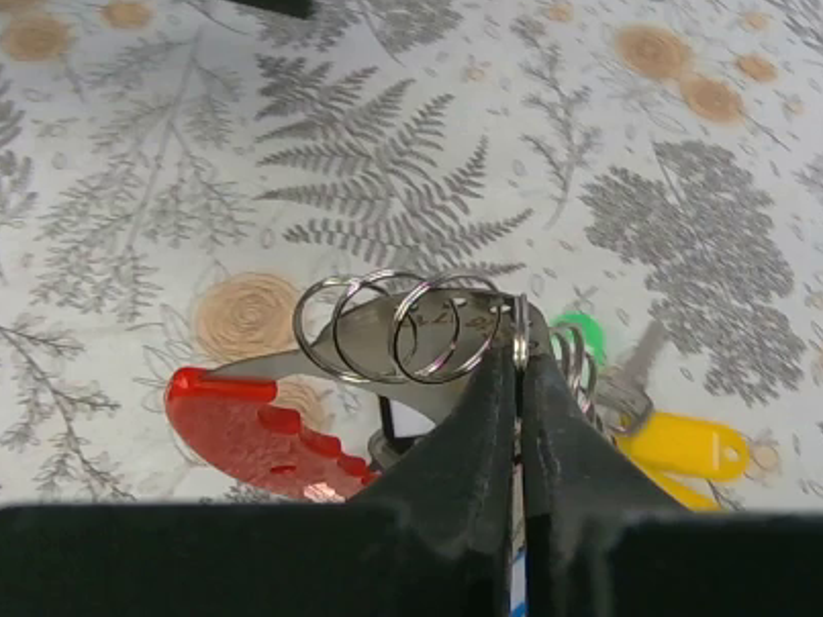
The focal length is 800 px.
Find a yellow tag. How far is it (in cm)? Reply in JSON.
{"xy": [676, 444], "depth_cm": 28.0}
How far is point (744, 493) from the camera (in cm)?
27.9
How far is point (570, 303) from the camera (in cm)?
31.1
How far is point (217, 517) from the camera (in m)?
0.034
